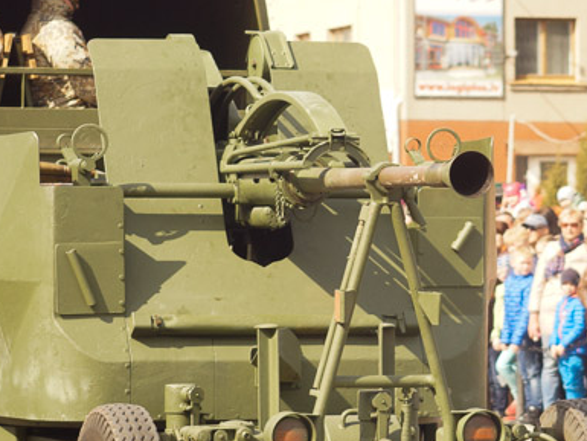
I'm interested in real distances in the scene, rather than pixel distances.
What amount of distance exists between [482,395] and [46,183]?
2.21 meters

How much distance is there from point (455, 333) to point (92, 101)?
3723 millimetres

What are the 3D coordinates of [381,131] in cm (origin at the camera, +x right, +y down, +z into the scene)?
(43, -43, 1140)

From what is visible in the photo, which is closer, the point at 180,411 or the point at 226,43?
the point at 180,411

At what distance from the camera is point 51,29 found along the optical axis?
13.8 metres

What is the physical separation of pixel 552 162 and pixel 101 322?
4030cm

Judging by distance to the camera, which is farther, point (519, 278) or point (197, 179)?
point (519, 278)

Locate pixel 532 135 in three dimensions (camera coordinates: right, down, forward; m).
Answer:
(5.10, -1.82, 49.94)

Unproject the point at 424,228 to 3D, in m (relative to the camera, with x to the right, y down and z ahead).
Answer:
(0.60, 0.03, 10.71)

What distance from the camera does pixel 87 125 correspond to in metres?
10.4

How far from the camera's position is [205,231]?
1070cm

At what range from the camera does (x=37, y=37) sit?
1381 centimetres

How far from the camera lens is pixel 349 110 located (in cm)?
1146

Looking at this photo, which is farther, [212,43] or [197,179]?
[212,43]

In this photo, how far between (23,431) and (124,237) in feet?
3.80

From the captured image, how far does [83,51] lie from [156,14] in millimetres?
1181

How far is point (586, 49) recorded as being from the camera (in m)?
50.0

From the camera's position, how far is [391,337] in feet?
34.1

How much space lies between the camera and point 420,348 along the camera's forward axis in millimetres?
10646

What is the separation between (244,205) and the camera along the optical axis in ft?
35.1

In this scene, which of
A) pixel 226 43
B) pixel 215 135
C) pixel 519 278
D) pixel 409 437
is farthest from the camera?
pixel 519 278

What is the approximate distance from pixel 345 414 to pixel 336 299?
1.58 ft

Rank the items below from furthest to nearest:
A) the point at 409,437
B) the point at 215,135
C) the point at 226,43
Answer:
the point at 226,43 → the point at 215,135 → the point at 409,437
